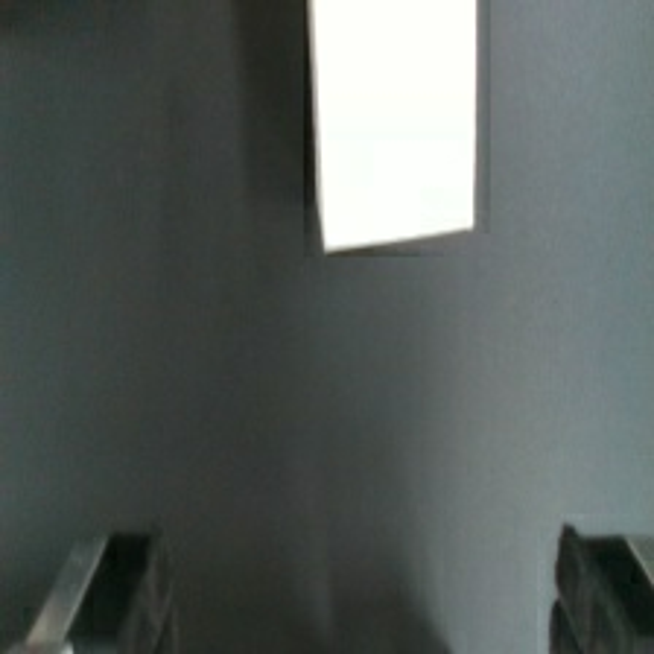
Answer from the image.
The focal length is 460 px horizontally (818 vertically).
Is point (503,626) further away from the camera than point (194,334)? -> Yes.
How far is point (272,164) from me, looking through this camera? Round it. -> 12cm.
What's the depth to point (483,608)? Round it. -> 15cm.
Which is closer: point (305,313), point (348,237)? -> Point (348,237).
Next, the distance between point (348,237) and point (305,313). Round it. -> 4cm.
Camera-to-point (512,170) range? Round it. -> 13cm.
